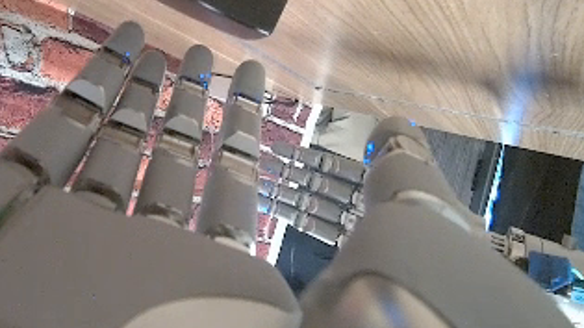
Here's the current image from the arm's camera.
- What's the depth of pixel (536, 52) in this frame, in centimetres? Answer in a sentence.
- The depth of pixel (536, 52) is 32.0cm.
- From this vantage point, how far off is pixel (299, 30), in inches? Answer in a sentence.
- Pixel (299, 30) is at a depth of 15.3in.
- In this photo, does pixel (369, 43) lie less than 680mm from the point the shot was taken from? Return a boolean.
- True
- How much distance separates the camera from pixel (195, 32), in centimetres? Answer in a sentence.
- Seen from the camera, pixel (195, 32) lies at a depth of 49.6cm.
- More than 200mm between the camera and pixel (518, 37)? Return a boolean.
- True
